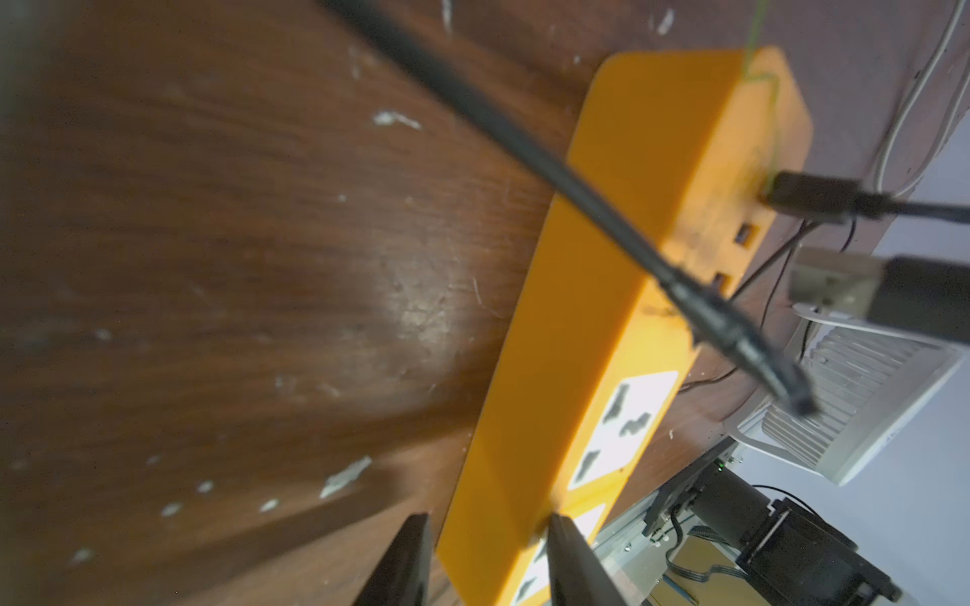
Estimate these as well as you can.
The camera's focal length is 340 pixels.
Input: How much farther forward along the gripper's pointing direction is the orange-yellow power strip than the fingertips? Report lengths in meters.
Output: 0.011 metres
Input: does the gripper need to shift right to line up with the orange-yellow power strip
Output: yes
